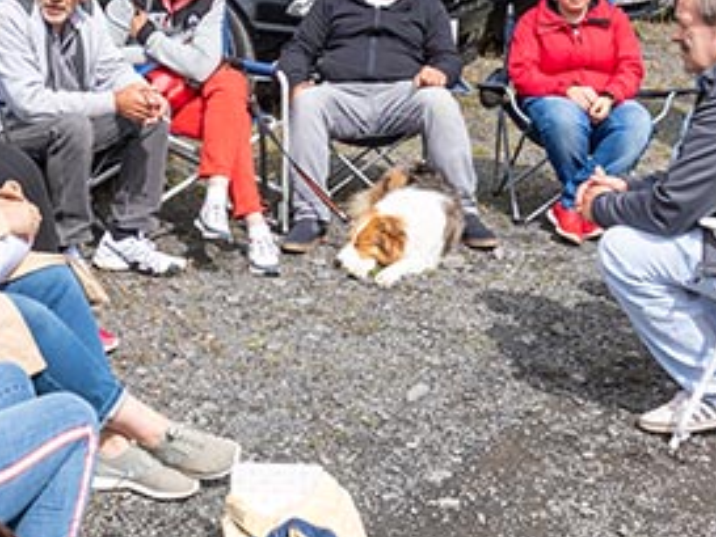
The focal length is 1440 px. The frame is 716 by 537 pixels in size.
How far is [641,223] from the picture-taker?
4.35m

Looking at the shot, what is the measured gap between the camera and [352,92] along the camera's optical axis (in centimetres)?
624

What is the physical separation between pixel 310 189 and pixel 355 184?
0.91m

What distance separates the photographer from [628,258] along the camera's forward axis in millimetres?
4354

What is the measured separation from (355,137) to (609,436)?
2287 millimetres

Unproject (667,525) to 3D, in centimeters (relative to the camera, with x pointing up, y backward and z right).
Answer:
(-68, -390, 82)

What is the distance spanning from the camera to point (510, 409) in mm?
4566

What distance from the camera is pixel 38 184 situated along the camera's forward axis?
501cm

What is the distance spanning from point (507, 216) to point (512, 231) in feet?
0.89

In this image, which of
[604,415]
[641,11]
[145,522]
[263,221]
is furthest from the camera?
[641,11]

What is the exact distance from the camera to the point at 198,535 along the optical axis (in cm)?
377

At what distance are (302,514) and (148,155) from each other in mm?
2658

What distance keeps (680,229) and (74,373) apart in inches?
70.8

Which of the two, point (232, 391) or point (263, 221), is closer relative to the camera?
point (232, 391)

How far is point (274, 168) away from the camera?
6.91m

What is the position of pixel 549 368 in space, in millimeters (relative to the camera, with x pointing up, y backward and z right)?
(-335, -4910, 644)

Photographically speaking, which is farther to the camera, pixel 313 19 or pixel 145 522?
pixel 313 19

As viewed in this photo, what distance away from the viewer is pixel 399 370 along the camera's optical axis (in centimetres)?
486

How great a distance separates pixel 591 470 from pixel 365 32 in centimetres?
273

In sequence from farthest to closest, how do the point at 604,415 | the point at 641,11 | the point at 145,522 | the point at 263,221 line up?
1. the point at 641,11
2. the point at 263,221
3. the point at 604,415
4. the point at 145,522

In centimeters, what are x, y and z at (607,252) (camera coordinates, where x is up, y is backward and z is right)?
(5, -438, 75)

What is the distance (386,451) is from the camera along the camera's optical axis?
4.26m
